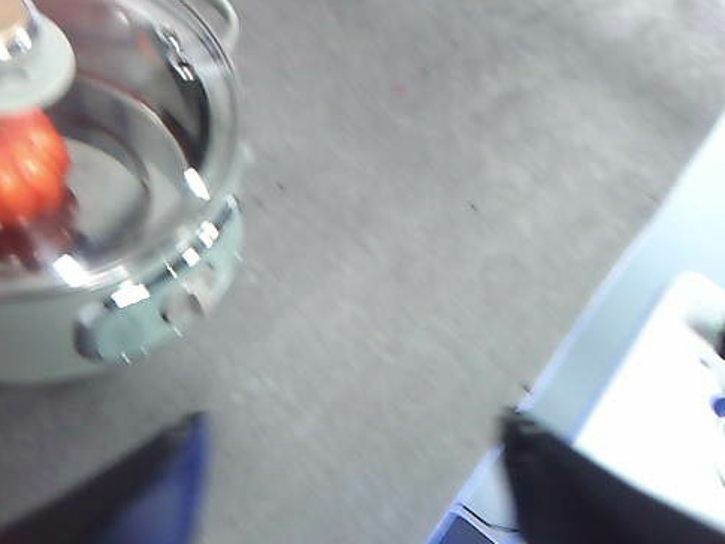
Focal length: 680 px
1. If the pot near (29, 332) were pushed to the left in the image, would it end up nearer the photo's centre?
No.
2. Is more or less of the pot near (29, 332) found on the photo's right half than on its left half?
Less.
